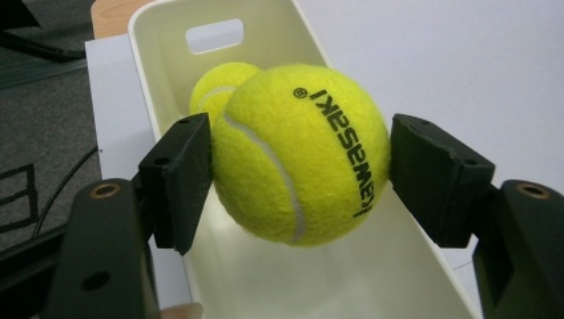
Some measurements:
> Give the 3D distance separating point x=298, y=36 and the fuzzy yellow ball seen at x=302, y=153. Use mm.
120 mm
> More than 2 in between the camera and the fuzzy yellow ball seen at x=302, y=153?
yes
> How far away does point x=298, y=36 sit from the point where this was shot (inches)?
7.0 in
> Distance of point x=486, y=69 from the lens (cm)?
28.5 cm
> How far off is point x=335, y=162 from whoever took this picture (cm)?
8.3 cm
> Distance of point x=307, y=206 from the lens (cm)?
8.4 cm
